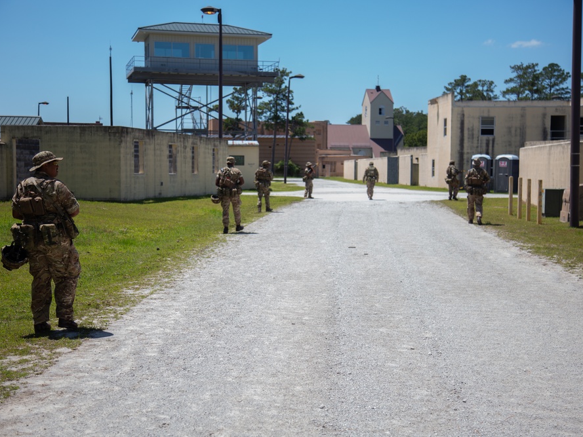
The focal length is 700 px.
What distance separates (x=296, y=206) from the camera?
27390 millimetres

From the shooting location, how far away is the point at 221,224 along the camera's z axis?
2019 centimetres

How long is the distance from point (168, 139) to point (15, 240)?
24.8 metres

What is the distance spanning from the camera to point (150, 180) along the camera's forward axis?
29657 millimetres

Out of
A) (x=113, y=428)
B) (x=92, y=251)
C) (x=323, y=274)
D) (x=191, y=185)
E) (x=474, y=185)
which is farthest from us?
(x=191, y=185)

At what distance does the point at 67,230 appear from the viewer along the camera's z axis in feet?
23.7

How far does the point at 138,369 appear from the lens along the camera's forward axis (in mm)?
5901

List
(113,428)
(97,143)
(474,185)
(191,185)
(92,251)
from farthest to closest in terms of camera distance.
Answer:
(191,185) → (97,143) → (474,185) → (92,251) → (113,428)

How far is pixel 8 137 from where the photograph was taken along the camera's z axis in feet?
82.5

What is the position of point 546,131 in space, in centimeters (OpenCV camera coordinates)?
(1650, -564, 4543)

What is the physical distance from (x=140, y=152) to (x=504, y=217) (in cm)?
1513

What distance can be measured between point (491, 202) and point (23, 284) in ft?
78.5

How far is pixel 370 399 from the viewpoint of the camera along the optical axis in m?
5.12

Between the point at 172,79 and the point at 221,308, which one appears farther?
the point at 172,79

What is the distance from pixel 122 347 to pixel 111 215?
14.6 m

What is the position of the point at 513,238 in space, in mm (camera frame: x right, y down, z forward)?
(5138, 456, 16288)

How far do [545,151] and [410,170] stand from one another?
101 ft

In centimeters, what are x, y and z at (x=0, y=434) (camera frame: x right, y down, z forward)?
(-185, 137, 450)

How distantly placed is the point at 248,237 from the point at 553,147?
44.5ft

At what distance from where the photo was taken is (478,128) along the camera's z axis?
4550 centimetres

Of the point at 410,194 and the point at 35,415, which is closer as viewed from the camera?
the point at 35,415

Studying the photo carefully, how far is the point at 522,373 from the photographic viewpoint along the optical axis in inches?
227

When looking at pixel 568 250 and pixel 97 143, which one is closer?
pixel 568 250
